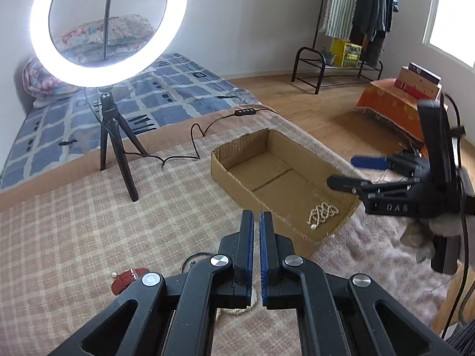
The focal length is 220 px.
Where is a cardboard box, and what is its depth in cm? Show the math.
Pixel: (264, 170)
Endpoints: (233, 140), (337, 228)
Apparent span = sqrt((337 - 233)**2 + (228 - 140)**2) = 136 px
True span ~ 27.1 cm
Distance = focal length * true span / apparent span = 220 * 27.1 / 136 = 43.8 cm
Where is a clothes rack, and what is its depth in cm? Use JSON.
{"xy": [323, 68], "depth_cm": 172.4}
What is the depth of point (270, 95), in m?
1.684
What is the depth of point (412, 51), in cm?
224.2
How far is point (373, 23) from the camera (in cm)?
165.4
